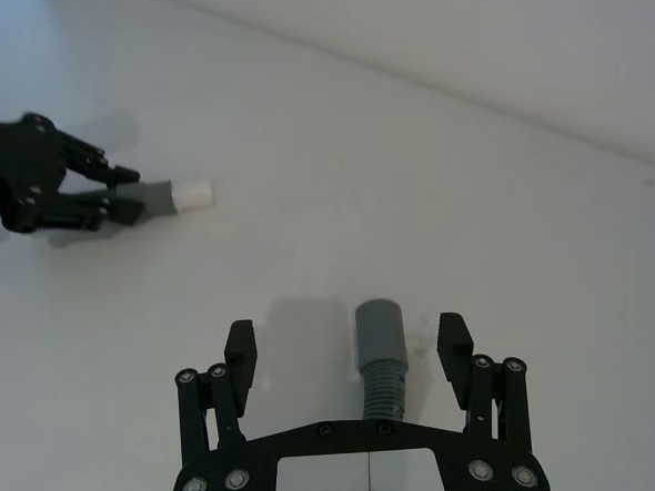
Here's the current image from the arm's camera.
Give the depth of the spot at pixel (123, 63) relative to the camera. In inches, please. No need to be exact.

18 in.

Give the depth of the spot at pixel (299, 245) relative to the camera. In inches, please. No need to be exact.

13 in.

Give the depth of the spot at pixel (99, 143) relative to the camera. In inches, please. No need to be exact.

15 in.

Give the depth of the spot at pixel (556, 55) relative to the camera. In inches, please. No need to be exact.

16 in.

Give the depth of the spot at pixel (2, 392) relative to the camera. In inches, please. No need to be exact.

10 in.

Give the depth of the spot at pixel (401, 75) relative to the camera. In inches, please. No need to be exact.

18 in.

